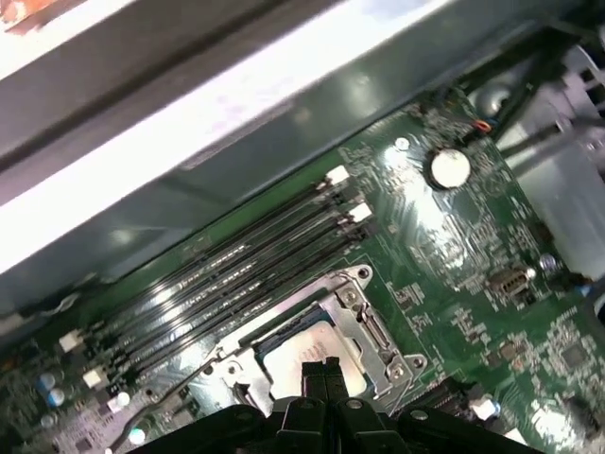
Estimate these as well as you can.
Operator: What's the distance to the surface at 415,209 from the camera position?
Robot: It's about 196 millimeters away.
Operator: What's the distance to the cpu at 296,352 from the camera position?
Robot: It's about 186 millimeters away.
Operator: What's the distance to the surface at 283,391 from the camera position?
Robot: It's about 188 millimeters away.
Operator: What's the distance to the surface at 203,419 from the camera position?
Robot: It's about 98 millimeters away.
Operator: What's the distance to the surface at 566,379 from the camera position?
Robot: It's about 201 millimeters away.
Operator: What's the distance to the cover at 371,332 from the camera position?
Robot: It's about 190 millimeters away.
